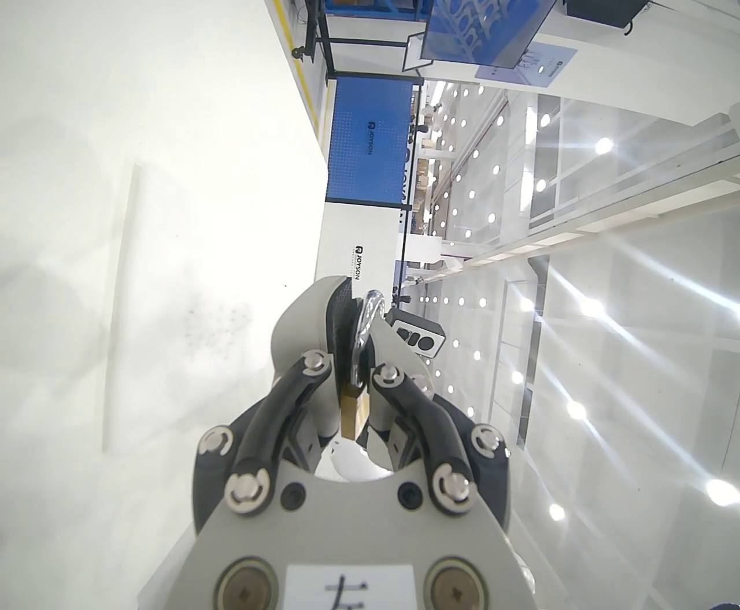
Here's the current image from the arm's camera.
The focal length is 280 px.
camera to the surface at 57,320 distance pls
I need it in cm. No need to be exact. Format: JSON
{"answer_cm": 13}
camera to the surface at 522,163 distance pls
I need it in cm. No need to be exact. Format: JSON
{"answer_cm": 443}
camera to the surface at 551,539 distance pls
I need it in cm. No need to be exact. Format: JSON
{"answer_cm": 388}
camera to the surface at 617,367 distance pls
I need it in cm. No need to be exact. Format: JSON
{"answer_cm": 345}
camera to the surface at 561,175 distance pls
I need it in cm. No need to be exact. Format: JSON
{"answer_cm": 401}
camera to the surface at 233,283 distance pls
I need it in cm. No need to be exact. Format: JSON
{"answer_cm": 32}
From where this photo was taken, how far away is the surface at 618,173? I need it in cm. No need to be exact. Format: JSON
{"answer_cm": 333}
